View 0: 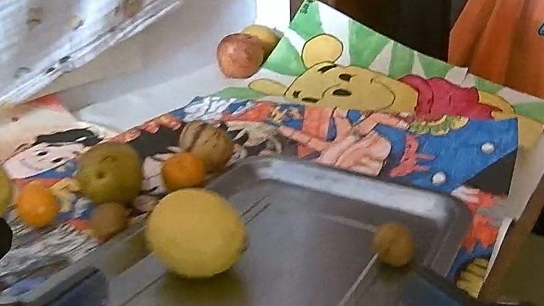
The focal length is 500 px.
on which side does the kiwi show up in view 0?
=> Left
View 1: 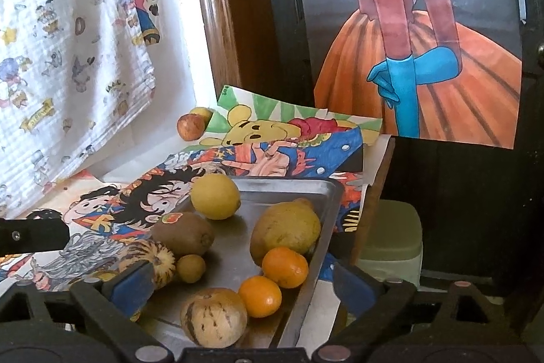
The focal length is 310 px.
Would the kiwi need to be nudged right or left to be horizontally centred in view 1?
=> Right
